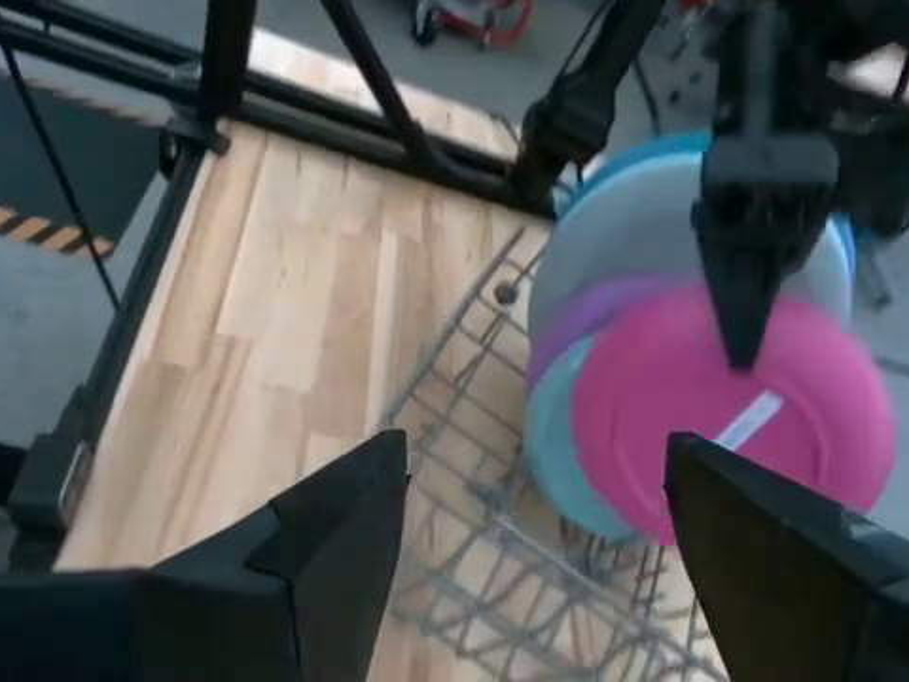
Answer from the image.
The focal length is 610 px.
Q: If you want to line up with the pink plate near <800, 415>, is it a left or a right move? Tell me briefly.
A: The pink plate near <800, 415> lies to the gripper's right.
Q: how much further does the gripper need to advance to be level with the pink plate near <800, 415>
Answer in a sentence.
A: The gripper's remaining advance to be level with the pink plate near <800, 415> is 8.1 inches.
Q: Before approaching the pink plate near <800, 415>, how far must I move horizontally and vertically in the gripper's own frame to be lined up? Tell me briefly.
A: It's 6.5 inches to the right and 3.9 inches down.
